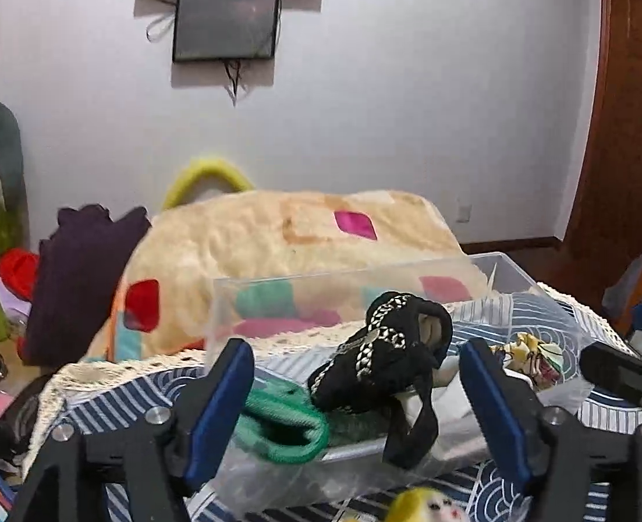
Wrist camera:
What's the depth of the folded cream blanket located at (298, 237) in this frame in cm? 68.7 centimetres
